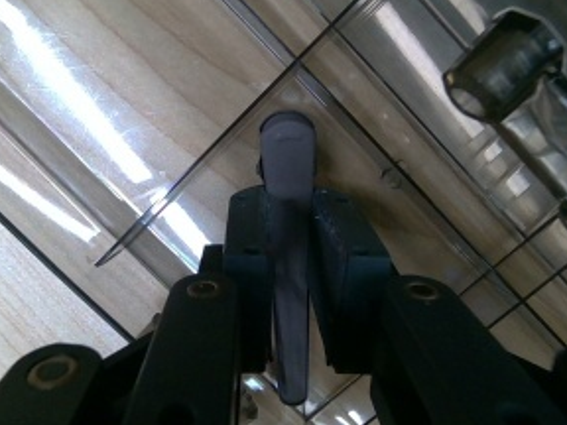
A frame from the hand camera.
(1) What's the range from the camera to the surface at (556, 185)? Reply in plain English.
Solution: The camera is separated from the surface at (556, 185) by 6.1 centimetres.
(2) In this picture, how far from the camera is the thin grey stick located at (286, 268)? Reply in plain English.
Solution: The thin grey stick located at (286, 268) appears at a camera distance of 9.1 centimetres.
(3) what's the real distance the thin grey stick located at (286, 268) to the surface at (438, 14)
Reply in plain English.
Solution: The real-world distance between the thin grey stick located at (286, 268) and the surface at (438, 14) is approximately 7.3 centimetres.
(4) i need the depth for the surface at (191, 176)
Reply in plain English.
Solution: The estimated depth of the surface at (191, 176) from the camera is 11.2 centimetres.
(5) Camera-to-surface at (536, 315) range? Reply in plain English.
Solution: In this image, the depth of the surface at (536, 315) is roughly 12.0 centimetres.
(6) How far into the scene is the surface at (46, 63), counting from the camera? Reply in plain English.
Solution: The photo places the surface at (46, 63) at a depth of 10.6 centimetres.
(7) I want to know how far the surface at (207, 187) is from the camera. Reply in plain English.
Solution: The z-distance from the camera to the surface at (207, 187) is 11.3 centimetres.
